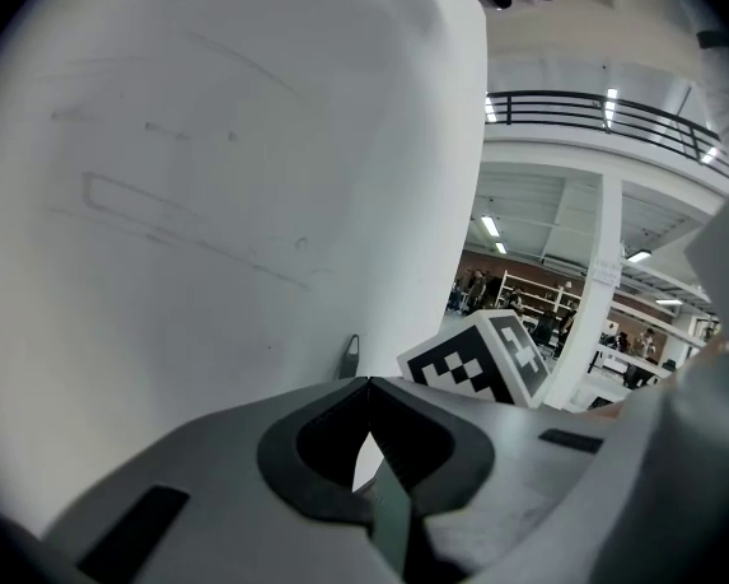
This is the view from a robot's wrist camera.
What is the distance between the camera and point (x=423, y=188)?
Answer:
244 millimetres
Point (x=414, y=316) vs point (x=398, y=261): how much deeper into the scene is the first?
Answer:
82 millimetres
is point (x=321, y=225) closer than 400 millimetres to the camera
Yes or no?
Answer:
yes
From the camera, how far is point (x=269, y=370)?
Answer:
172 millimetres
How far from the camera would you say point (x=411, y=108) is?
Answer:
180 millimetres
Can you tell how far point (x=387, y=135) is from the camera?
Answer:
174 millimetres
